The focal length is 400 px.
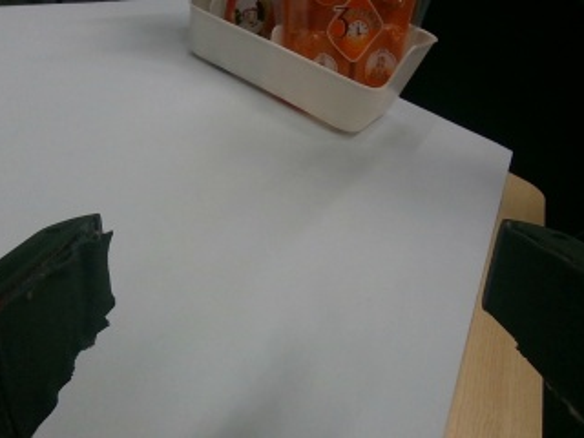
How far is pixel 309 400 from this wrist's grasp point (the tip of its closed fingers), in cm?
9.6

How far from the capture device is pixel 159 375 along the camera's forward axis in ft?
0.526

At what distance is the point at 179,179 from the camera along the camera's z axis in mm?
260

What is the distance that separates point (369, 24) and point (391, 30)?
0.019m

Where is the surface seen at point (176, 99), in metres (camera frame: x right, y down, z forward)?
(-0.102, -0.105, 0.339)

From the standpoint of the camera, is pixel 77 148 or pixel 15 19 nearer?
pixel 77 148

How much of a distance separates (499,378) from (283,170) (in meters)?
0.198

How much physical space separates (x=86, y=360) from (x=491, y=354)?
9.39 inches

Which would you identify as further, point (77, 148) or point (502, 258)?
point (77, 148)

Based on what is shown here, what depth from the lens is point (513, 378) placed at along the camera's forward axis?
254 mm

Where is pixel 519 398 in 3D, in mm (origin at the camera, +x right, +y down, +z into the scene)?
(133, 106, 243)

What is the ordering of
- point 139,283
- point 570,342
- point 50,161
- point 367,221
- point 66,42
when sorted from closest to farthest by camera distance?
point 570,342
point 139,283
point 50,161
point 367,221
point 66,42

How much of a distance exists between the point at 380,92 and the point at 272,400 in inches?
11.02

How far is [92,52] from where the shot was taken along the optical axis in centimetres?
35.7

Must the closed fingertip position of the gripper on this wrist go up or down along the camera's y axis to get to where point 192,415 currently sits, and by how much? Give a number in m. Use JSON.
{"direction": "down", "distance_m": 0.070}

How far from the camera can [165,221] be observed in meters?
0.227

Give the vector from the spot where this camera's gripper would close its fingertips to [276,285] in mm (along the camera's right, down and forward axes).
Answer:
(-9, 29, 105)

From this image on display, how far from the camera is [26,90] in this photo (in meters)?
0.279

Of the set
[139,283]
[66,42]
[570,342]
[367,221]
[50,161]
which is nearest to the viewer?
[570,342]

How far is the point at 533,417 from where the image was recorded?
0.235m

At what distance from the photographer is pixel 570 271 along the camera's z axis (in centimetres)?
6.8

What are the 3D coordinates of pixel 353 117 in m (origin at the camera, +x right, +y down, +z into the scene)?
(0.056, -0.094, 0.373)

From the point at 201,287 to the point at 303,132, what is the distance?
0.691 ft

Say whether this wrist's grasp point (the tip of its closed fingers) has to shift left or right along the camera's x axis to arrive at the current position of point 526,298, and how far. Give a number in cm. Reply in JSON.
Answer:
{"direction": "right", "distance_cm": 4.2}

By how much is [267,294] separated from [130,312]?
0.071 meters

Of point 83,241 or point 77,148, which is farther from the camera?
point 77,148

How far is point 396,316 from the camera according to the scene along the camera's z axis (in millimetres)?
233
